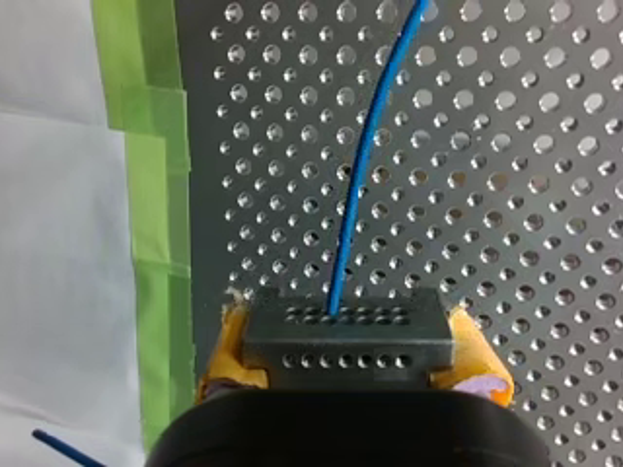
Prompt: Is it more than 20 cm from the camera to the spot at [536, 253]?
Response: Yes

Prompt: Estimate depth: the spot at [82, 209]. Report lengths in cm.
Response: 38.4 cm

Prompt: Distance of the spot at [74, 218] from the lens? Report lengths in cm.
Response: 39.0 cm

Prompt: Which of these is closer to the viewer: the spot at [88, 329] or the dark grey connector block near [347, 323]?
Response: The dark grey connector block near [347, 323]

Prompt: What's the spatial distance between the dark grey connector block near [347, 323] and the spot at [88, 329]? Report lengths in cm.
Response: 33.8 cm

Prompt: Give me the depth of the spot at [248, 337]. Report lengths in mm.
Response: 126 mm

